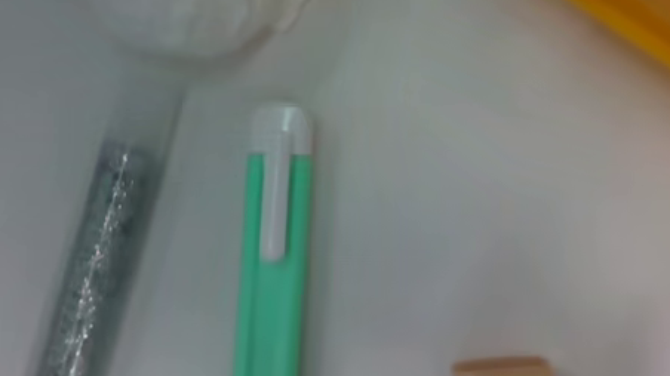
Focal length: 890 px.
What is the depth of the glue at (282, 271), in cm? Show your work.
Real span ≈ 1.5 cm
Edges: (242, 269), (306, 273)
Span in pixels = sqrt((306 - 242)^2 + (273 - 269)^2) = 64 px
Depth = focal length * real span / span in pixels = 890 * 1.5 / 64 = 20.9 cm
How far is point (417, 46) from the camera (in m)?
0.226
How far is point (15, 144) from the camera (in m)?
0.226
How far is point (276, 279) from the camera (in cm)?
21.1
